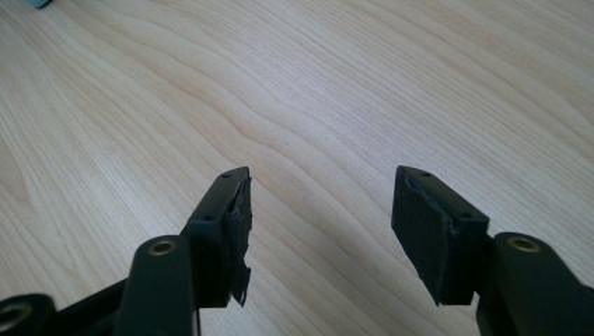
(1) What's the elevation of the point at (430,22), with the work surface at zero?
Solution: About 0.0 cm
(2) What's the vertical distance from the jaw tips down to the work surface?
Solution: About 3.9 cm
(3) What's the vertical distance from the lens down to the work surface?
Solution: About 14.8 cm
